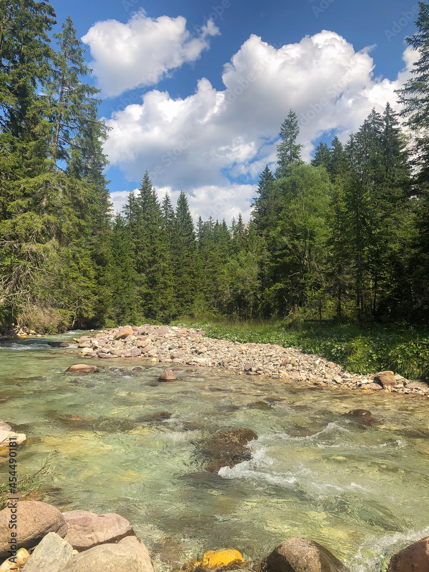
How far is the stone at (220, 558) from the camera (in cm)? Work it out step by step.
Edge pixels: (202, 560), (242, 556)
Actual span ≈ 32.7 cm
Span in pixels = √((242 − 202)² + (560 − 556)²) = 40 px
Focal length ≈ 330 px
Depth = focal length × actual span / span in pixels = 330 × 32.7 / 40 = 269.8 cm
